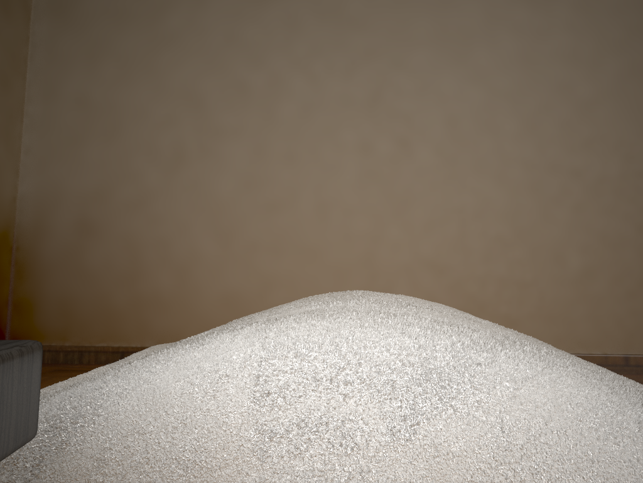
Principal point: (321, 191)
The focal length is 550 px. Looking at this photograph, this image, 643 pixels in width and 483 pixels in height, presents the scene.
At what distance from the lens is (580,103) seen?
3.08 meters

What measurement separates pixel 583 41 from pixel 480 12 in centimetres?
59

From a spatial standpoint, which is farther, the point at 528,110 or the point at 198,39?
the point at 198,39

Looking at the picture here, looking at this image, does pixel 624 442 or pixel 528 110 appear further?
pixel 528 110

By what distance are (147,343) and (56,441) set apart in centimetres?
293

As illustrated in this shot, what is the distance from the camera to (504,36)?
317cm

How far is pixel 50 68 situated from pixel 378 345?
3554mm

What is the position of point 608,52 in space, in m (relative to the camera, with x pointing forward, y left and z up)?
(3.11, -1.61, 0.78)

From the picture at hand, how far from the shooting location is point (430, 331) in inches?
15.8

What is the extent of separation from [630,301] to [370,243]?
1400mm

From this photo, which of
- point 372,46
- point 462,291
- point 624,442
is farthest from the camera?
point 372,46

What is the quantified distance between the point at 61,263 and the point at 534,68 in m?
2.93

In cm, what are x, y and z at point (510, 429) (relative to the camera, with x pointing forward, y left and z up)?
(34, -12, -15)

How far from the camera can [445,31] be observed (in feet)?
10.5

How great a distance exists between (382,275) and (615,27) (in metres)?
1.91

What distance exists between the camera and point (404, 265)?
3.05 meters

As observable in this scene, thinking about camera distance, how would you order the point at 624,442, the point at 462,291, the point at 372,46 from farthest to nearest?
the point at 372,46
the point at 462,291
the point at 624,442

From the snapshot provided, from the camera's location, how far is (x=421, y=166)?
3.11 m

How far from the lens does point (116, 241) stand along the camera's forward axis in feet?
10.5

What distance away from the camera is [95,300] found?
125 inches

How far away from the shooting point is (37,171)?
330cm

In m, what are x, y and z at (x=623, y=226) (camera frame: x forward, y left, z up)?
(2.98, -1.62, -0.19)

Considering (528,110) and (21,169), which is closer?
(528,110)
